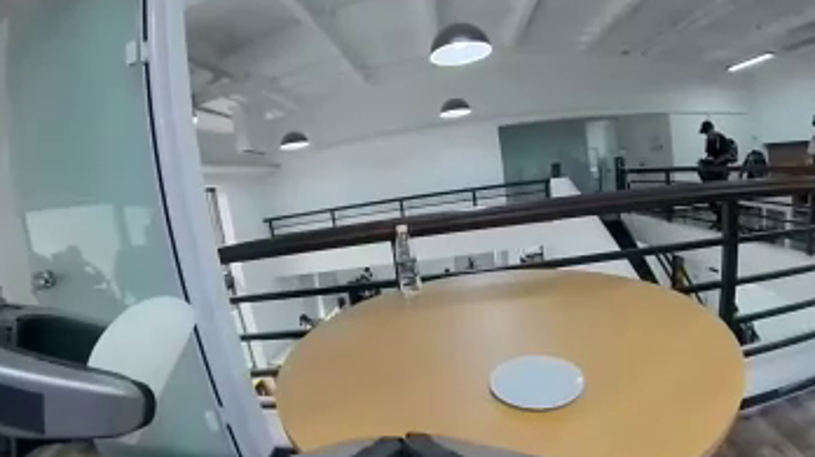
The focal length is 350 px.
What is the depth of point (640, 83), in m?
5.922
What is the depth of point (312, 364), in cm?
75.1
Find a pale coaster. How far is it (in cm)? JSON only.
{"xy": [535, 383], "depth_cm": 54.3}
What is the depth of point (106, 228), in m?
1.080
